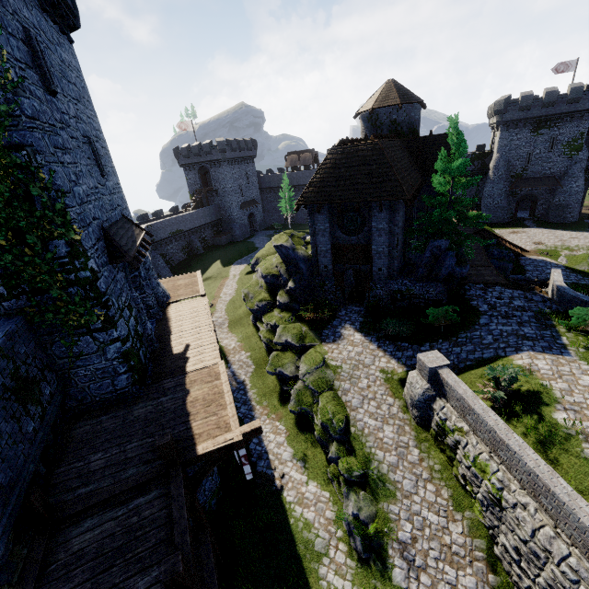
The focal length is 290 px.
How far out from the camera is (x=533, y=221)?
146ft

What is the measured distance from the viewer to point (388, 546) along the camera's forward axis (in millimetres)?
10359

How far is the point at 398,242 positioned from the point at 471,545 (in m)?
14.5

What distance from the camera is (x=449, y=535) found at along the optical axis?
10359mm

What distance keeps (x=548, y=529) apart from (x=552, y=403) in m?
4.10

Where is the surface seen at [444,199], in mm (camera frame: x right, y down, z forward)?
(9596, -6075, 18781)

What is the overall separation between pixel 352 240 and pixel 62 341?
637 inches

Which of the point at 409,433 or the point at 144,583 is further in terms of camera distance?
the point at 409,433

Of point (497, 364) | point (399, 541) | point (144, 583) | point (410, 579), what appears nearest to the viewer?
point (144, 583)

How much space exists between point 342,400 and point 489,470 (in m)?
6.61

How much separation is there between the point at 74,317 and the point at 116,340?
145 cm

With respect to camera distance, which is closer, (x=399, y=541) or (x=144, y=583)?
(x=144, y=583)

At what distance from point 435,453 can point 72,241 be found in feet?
50.1

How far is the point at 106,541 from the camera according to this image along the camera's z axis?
260 inches

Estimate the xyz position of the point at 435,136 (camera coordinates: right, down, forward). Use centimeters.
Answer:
(1259, -1407, 2625)

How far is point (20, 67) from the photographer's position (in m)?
7.72

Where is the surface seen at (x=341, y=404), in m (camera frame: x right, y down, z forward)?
(2.38, 5.52, 14.79)

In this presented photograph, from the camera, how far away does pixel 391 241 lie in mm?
18594

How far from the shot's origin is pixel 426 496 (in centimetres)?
1130

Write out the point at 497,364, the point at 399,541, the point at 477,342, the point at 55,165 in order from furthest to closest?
the point at 477,342 → the point at 497,364 → the point at 399,541 → the point at 55,165

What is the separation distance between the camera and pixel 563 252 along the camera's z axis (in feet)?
105

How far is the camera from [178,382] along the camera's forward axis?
11.2 meters

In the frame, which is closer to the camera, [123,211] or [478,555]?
[478,555]
